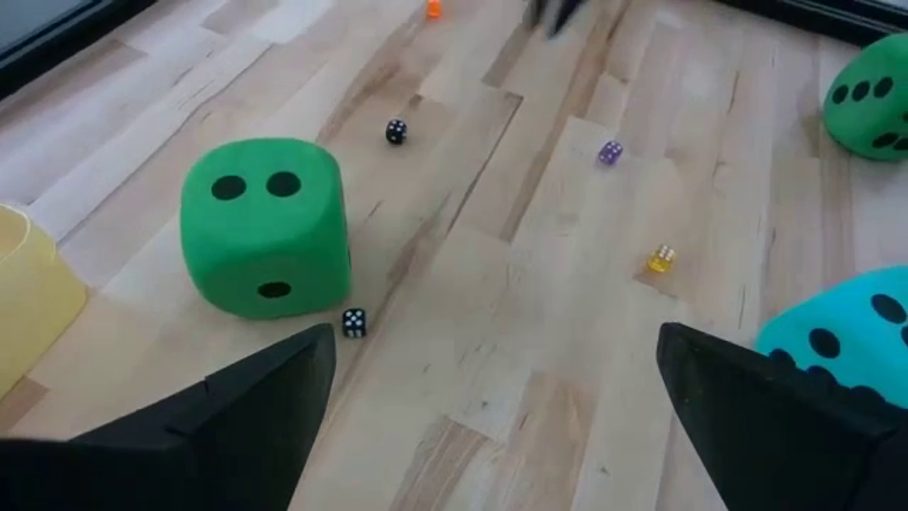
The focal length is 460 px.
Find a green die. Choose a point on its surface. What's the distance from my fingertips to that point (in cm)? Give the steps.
Where the fingertips would meet: at (500, 339), depth ≈ 11.0 cm
Green die: at (266, 226), depth ≈ 22.4 cm
Ahead = object depth - fingertip depth = 22.4 - 11.0 = 11.4 cm
Right of the fingertips ≈ -10.4 cm
Down from the fingertips ≈ -3.5 cm
Straight-line distance = √(ahead² + right² + down²) = √(11.4² + (-10.4)² + (-3.5)²) = 15.8 cm
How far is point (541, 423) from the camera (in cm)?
26.5
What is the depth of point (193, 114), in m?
0.36
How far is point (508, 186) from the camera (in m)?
0.36
